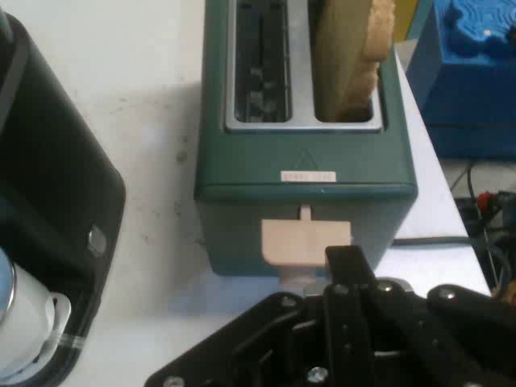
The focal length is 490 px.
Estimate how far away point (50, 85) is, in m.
0.307
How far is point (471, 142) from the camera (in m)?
1.037
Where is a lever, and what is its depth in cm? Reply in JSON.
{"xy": [305, 242], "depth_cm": 27.1}
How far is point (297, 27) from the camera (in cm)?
32.5
